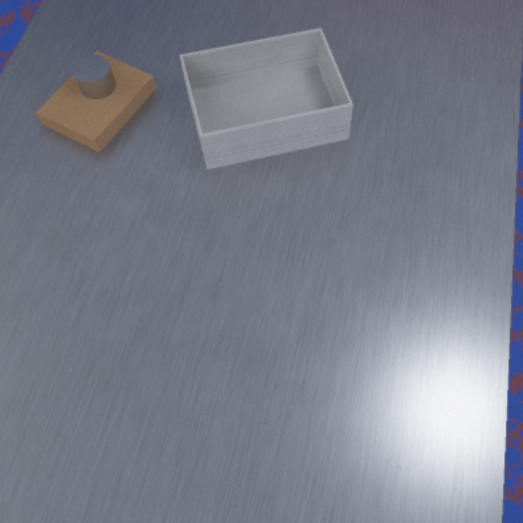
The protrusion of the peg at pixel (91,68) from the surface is 2.4 centimetres.
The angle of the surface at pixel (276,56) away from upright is 0°.
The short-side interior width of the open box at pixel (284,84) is 9.9 centimetres.
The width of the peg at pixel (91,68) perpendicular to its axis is 3.6 centimetres.
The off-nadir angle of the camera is 28°.
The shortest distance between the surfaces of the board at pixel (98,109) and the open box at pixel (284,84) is 3.2 centimetres.
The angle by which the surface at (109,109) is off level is 0°.
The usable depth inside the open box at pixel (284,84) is 4.7 centimetres.
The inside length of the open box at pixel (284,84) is 13.9 centimetres.
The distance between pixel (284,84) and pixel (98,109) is 18.9 centimetres.
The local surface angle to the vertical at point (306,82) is 90°.
